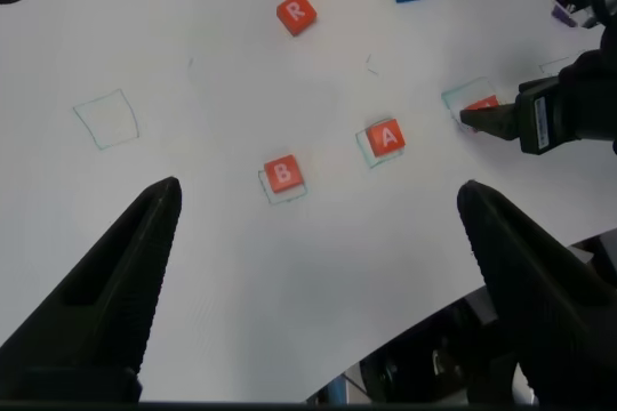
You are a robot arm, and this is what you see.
- More than 6.2 centimeters wide: is that true of the block at (280, 169)?
A. No
B. Yes
- A.
- What distance is the block at (280, 169) from the camera at?
A. 20.4 centimeters
B. 36.1 centimeters
C. 11.5 centimeters
- B.
